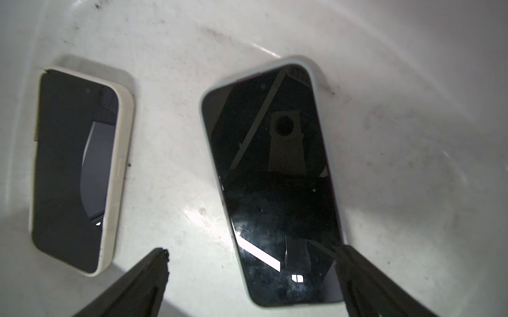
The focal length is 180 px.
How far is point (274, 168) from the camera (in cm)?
11.8
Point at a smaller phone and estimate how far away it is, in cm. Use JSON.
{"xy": [260, 110], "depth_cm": 11.3}
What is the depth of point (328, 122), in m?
0.113
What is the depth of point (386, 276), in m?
0.066
